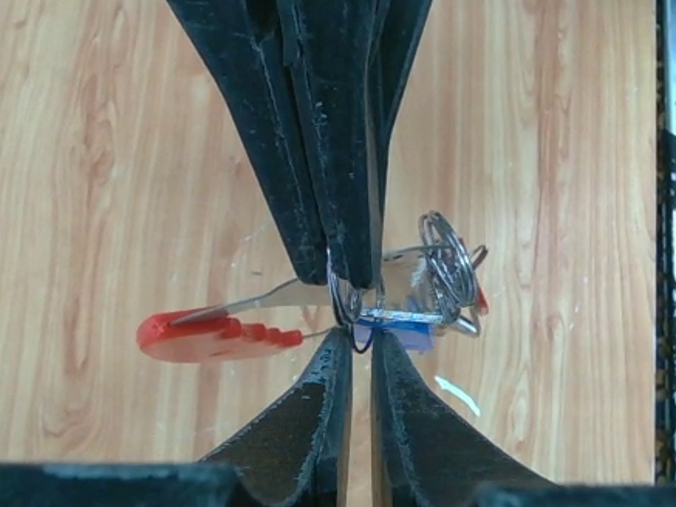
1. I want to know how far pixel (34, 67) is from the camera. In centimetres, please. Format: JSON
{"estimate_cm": 49.5}
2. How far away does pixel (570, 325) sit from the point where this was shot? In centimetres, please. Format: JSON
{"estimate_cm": 38.5}
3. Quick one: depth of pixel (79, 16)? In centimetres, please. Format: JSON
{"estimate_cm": 49.6}
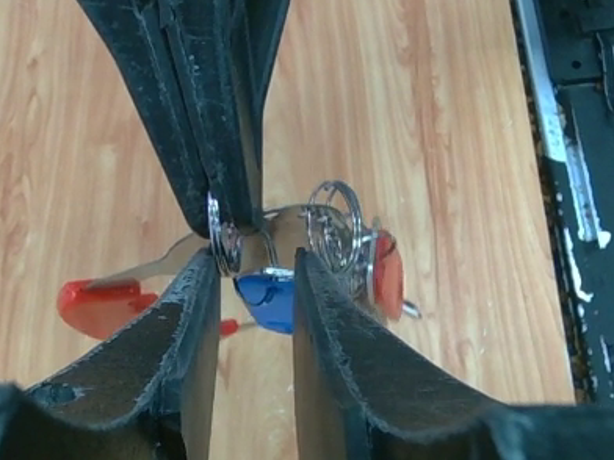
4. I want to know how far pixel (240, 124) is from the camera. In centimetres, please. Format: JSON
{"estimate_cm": 12.3}
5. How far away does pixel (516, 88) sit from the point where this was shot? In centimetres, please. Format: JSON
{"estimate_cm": 45.7}
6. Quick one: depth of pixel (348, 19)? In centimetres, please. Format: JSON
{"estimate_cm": 49.3}
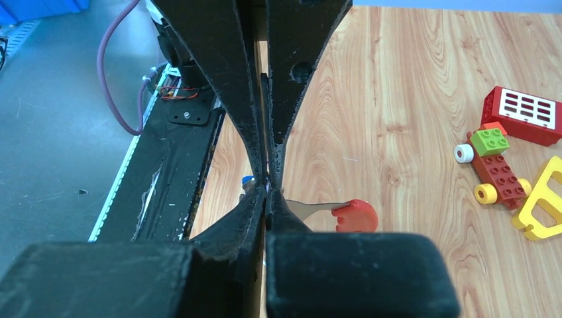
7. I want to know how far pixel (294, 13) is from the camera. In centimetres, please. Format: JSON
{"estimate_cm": 7.3}
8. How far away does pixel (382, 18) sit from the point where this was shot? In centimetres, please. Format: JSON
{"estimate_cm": 59.3}
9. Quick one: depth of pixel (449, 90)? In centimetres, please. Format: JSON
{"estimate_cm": 49.2}
